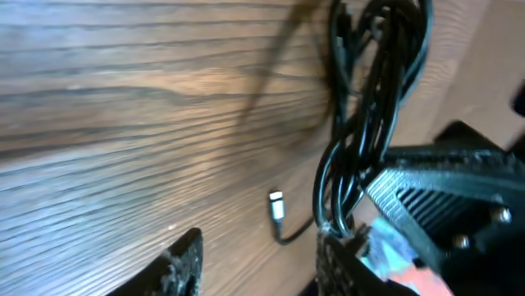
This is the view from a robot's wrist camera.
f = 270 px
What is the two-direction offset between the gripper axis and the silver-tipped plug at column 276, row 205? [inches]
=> 0.4 inches to the right / 2.8 inches down.
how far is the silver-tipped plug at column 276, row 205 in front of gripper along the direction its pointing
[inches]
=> 4.4 inches.
